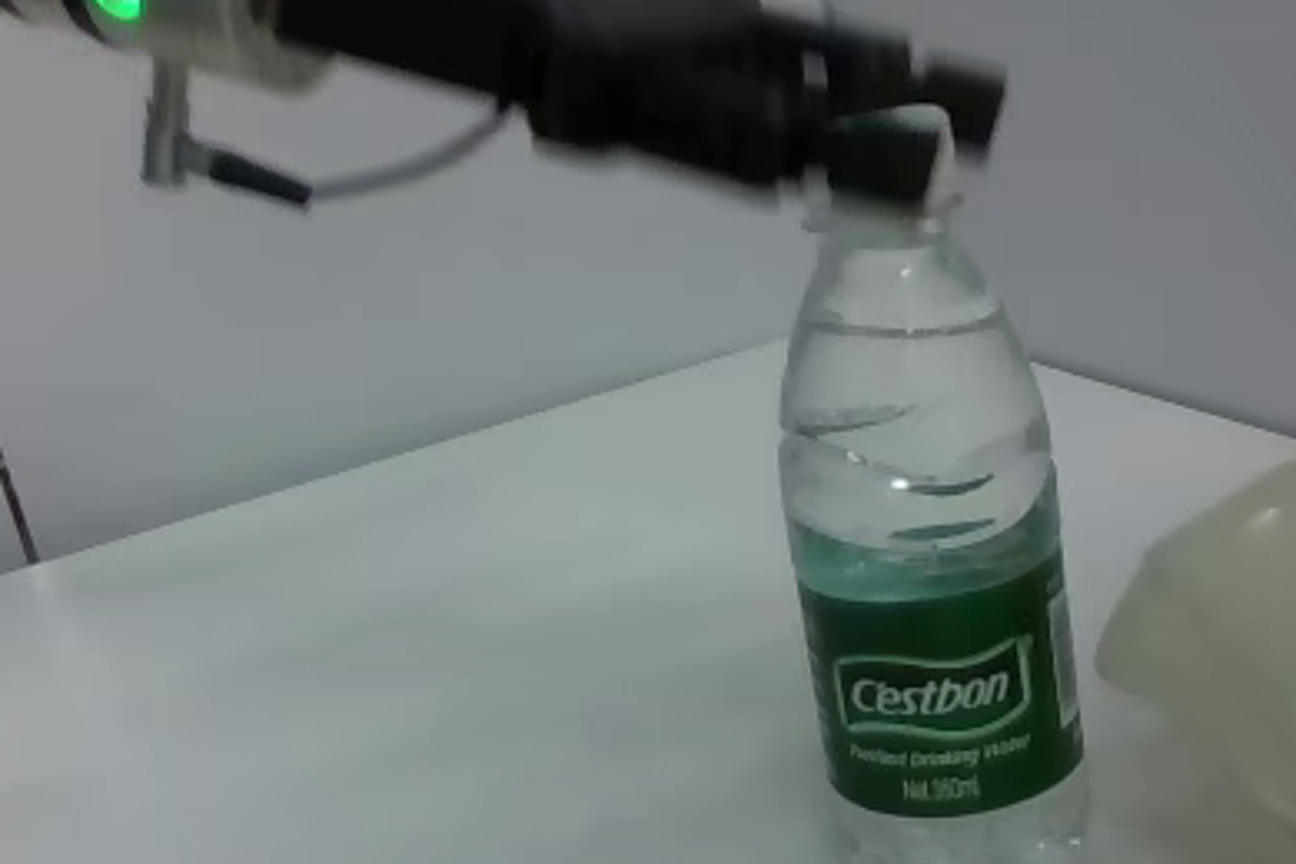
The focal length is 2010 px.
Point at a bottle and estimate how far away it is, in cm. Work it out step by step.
Position in the image: (915, 456)
Opposite edges: (797, 575), (1057, 540)
Size in pixels = sqrt((1057 - 797)^2 + (575 - 540)^2) = 262 px
Physical size: about 5.6 cm
Depth = focal length * physical size / size in pixels = 2010 * 5.6 / 262 = 43.0 cm
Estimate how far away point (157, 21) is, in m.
0.456
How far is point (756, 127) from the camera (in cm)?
41.1
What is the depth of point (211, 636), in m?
0.721
